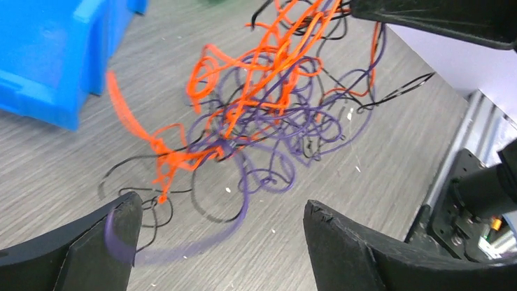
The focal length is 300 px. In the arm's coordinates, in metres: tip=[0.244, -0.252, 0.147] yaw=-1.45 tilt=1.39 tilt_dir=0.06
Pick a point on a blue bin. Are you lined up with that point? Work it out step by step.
Blue bin: pixel (24, 50)
Spot straight below the gripper: (173, 261)
Error right in the picture ≈ -0.166 m
Error up in the picture ≈ 0.187 m
Picture right, in the arm's axes = (cos(yaw), sin(yaw)) = (cos(-1.45), sin(-1.45)) = (0.121, -0.993)
Picture up, in the arm's axes = (-sin(yaw), cos(yaw)) = (0.993, 0.121)
Move = error right × picture right + error up × picture up = -0.166 × (0.121, -0.993) + 0.187 × (0.993, 0.121) = (0.166, 0.187) m
Target = tip + move = (0.244, -0.252) + (0.166, 0.187) = (0.410, -0.065) m
Length of the move = √(0.166² + 0.187²) = 0.250 m
Lined up (within 0.02 m)? 0.250 ≥ 0.02, so no
